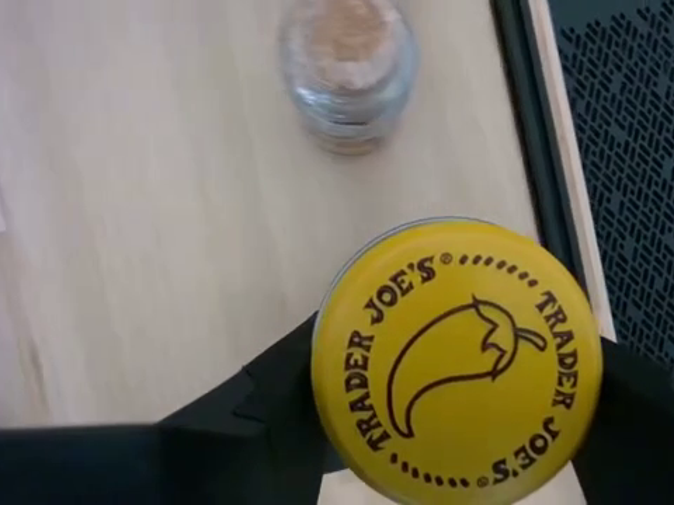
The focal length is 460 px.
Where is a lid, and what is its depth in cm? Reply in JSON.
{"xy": [457, 355], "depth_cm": 7.2}
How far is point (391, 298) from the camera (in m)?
0.07
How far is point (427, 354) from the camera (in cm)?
7.2
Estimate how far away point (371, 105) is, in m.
0.13
